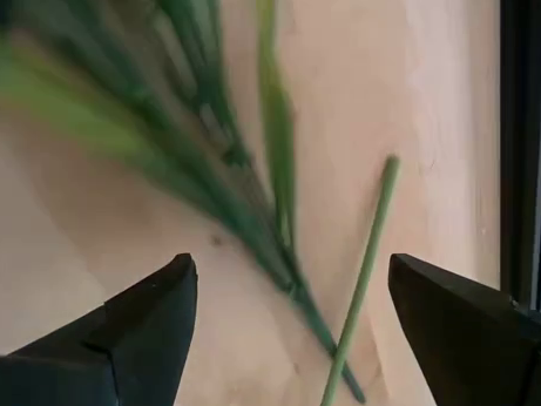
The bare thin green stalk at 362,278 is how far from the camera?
18.4 centimetres.

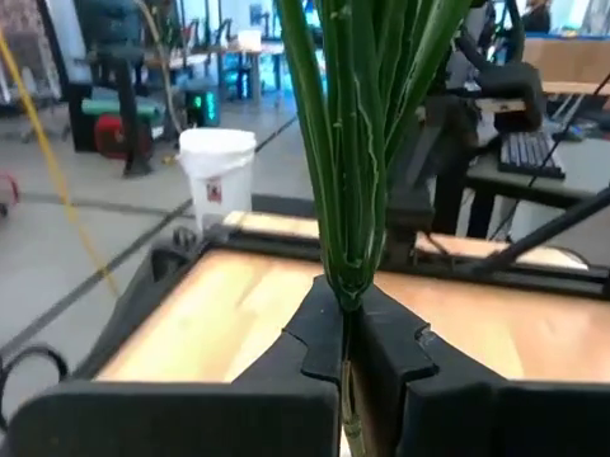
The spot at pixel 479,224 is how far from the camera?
119.1 centimetres.

